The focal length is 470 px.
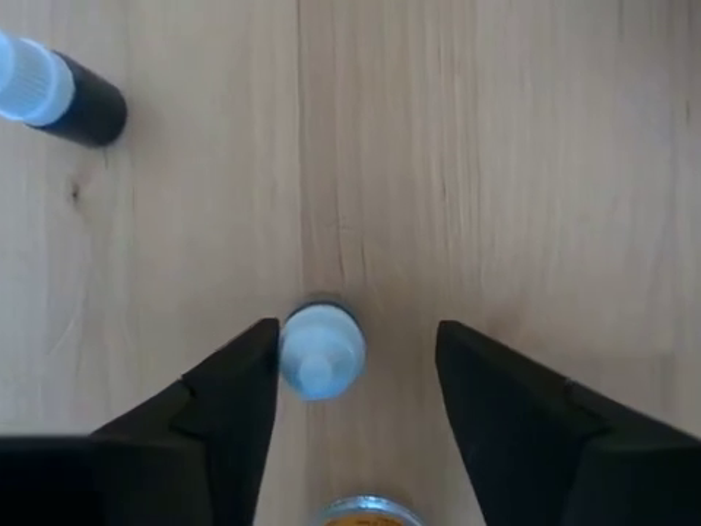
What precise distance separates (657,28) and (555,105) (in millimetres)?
31

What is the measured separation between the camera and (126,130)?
128mm

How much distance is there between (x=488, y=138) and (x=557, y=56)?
0.087 ft

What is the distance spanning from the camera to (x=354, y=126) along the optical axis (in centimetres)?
12.6

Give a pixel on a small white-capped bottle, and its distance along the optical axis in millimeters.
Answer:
(322,351), 90 millimeters

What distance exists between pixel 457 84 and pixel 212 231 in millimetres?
76

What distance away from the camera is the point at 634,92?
0.123 m

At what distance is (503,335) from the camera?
12.6 cm

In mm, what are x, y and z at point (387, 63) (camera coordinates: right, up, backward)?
(10, 52, -125)

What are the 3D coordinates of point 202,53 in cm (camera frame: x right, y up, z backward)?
(-4.1, 5.7, -12.7)

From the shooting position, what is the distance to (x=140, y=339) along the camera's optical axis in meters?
0.130

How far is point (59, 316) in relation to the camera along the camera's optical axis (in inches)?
5.15

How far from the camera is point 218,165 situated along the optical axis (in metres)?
0.128

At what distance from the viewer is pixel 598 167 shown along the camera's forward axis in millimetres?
124

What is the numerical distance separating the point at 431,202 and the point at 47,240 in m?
0.109
